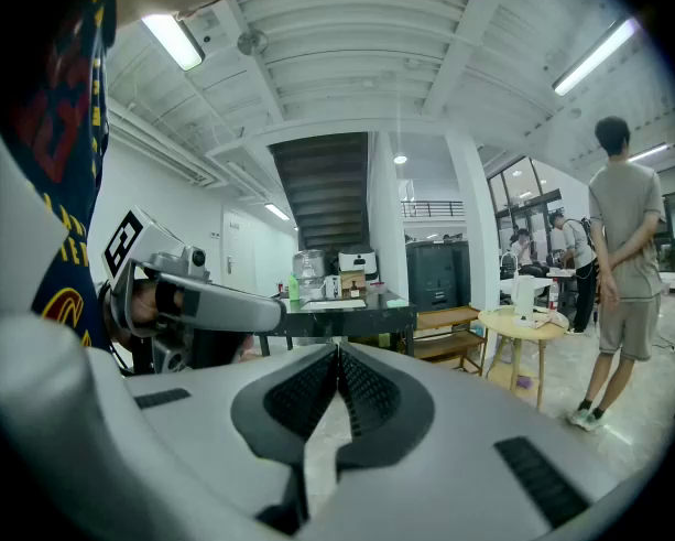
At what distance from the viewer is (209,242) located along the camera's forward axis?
6.961 ft

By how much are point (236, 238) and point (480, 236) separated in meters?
3.363

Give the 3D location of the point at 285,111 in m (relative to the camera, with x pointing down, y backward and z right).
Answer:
(-1.808, -1.399, -0.610)

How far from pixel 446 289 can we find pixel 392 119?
2.025m

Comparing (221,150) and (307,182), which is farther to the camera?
(307,182)

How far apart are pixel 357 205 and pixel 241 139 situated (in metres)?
2.038

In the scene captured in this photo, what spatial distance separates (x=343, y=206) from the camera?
2820 mm

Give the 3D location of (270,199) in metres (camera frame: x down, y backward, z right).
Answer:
(-1.462, -3.169, -1.413)

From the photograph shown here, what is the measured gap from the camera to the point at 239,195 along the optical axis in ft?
9.108

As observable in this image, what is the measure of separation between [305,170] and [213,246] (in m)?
1.818

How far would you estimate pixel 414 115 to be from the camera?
4.372 ft

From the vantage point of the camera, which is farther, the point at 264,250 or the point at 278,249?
the point at 278,249

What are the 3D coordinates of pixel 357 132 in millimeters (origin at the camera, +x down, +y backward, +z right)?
(-1763, -1731, 245)

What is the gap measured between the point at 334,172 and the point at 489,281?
7.807 feet

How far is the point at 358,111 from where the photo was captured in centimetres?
134.8

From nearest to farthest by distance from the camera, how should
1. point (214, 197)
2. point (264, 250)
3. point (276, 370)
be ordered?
point (276, 370) → point (214, 197) → point (264, 250)

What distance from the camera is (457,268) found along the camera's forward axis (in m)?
1.564

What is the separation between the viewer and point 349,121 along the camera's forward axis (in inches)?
57.31

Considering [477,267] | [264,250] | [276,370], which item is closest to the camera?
[276,370]

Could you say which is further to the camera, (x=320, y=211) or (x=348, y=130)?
(x=320, y=211)

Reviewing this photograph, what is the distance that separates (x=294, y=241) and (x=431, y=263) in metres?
3.709

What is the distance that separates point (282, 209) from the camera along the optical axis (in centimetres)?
364.8

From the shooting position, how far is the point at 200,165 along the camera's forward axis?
5.758 ft
